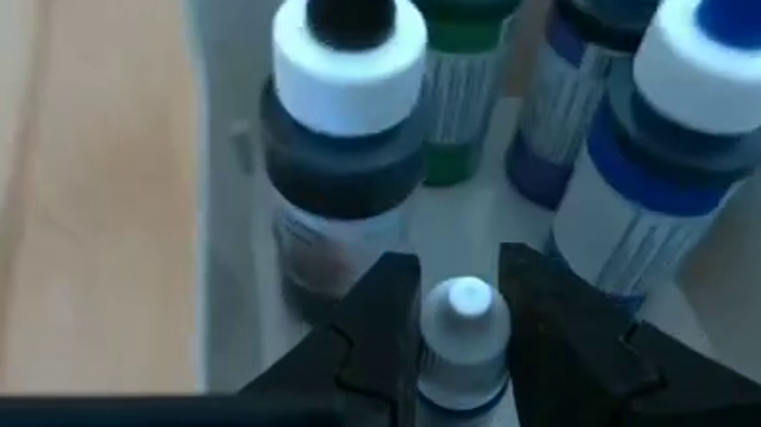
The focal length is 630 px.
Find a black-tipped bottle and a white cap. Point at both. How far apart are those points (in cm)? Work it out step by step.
Black-tipped bottle: at (341, 91), depth ~ 10.8 cm
White cap: at (465, 314), depth ~ 9.1 cm
Offset across the image ~ 4.0 cm
Depth offset = 10.8 - 9.1 = 1.7 cm
Straight-line distance = sqrt(offset across the image**2 + depth offset**2) = sqrt(4.0**2 + 1.7**2) = 4.3 cm
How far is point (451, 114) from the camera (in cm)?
17.5
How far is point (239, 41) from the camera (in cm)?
16.7
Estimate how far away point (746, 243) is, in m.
0.15
